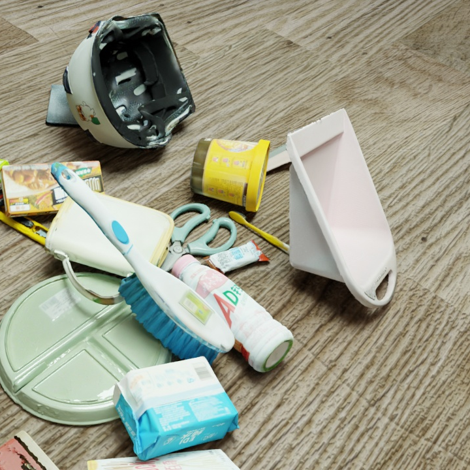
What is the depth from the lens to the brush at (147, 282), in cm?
73.4
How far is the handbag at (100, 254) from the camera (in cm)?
84.1
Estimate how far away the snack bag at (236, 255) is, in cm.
91.2
